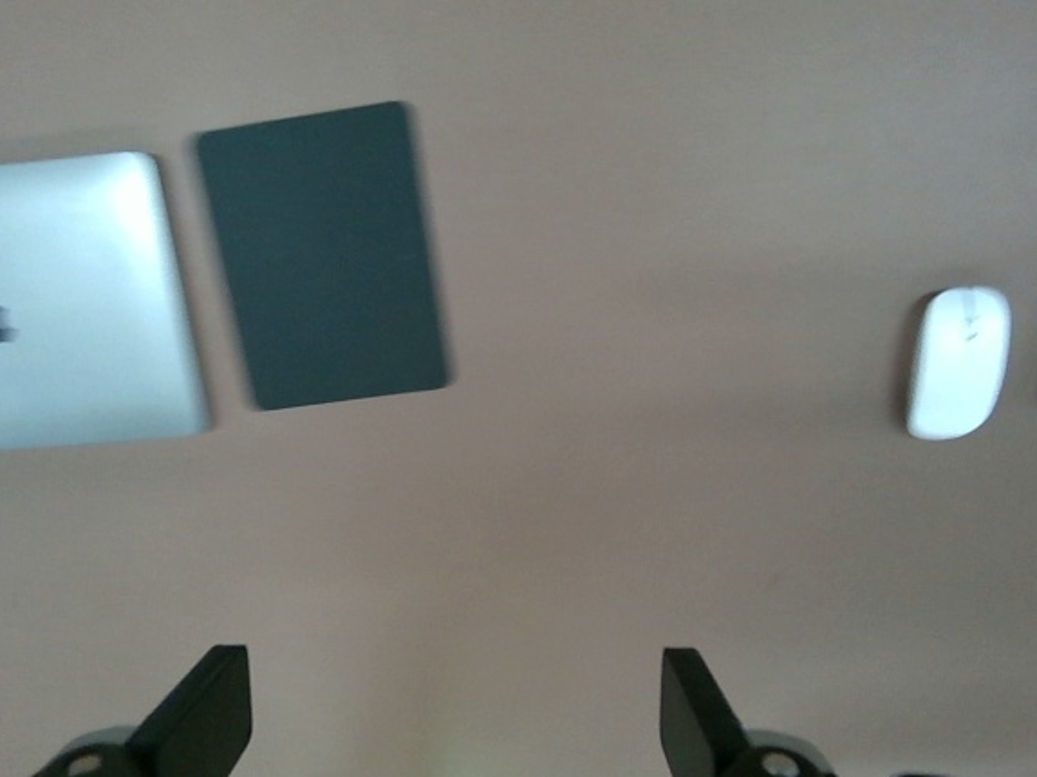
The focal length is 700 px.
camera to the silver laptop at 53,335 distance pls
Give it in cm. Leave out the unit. 53.3
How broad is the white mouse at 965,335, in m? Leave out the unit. 0.065
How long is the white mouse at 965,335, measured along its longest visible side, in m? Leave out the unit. 0.112
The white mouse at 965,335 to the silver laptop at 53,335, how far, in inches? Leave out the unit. 26.7
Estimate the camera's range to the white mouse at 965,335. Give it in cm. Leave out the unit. 50.1
